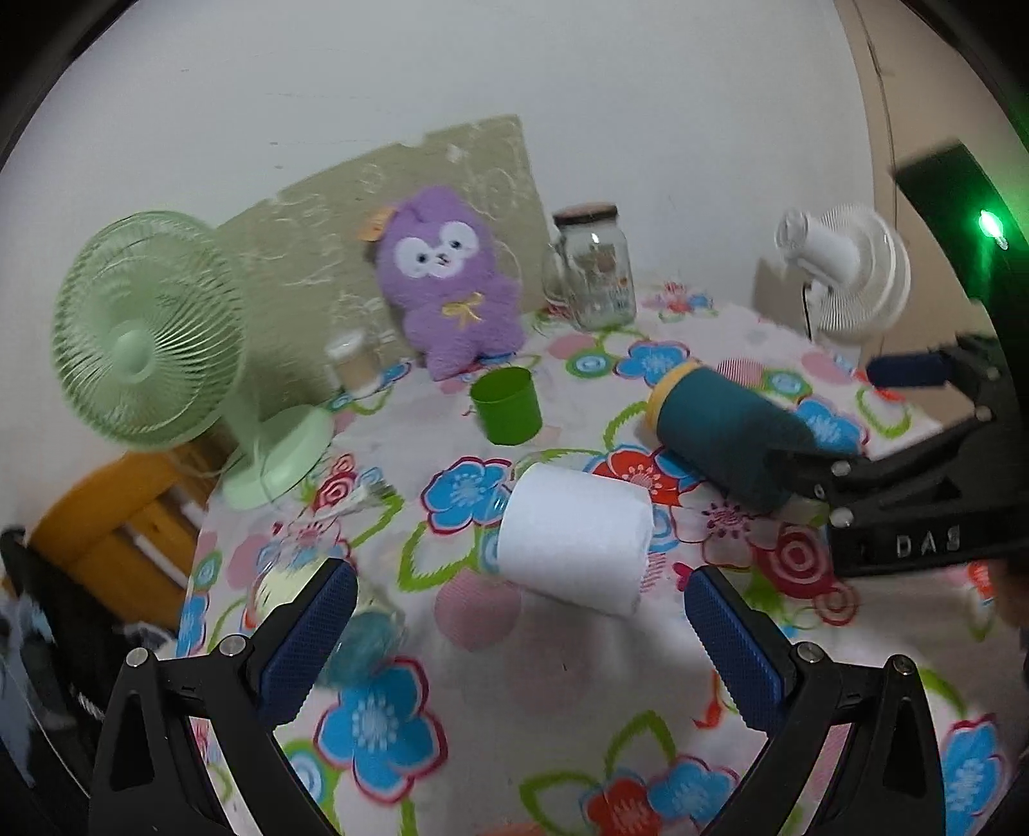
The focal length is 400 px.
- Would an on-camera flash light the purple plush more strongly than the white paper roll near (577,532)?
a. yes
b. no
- b. no
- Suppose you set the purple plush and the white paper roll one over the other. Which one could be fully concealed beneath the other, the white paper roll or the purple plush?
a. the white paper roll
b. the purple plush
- a. the white paper roll
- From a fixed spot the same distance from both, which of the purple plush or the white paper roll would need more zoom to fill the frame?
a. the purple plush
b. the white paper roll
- b. the white paper roll
